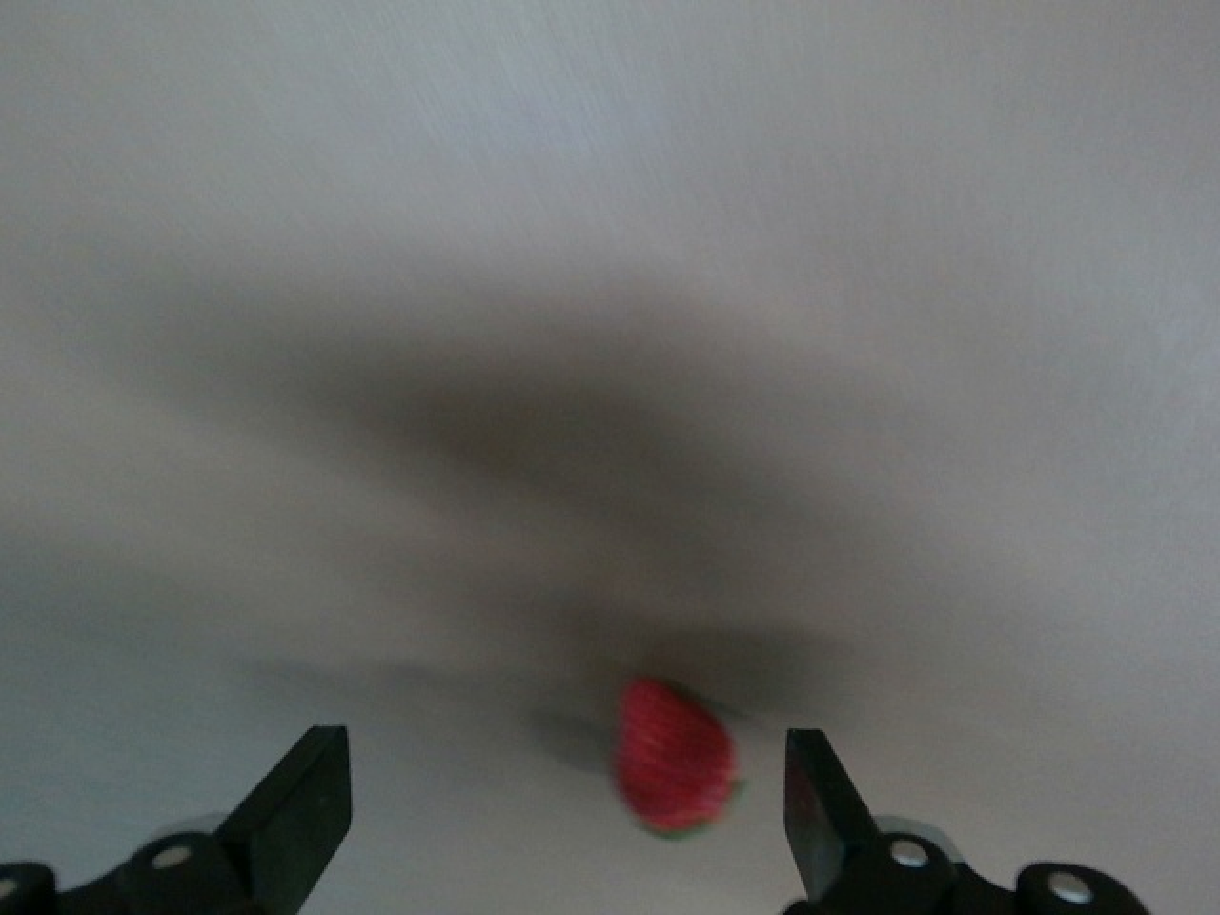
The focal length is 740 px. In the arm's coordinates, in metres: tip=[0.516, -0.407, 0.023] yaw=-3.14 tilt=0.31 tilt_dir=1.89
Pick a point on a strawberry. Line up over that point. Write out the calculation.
Strawberry: at (671, 759)
Going straight down, the gripper lands at: (565, 672)
Error right in the image ≈ 0.025 m
Error up in the image ≈ -0.018 m
Image right, in the arm's axes = (cos(yaw), sin(yaw)) = (cos(-3.14), sin(-3.14)) = (-1.000, -0.002)
Image up, in the arm's axes = (-sin(yaw), cos(yaw)) = (0.002, -1.000)
Move = error right × image right + error up × image up = 0.025 × (-1.000, -0.002) + (-0.018) × (0.002, -1.000) = (-0.025, 0.018) m
Target = tip + move = (0.516, -0.407) + (-0.025, 0.018) = (0.491, -0.389) m
Length of the move = √((-0.025)² + 0.018²) = 0.031 m
Lined up to begin with (within 0.02 m)? 0.031 ≥ 0.02, so no
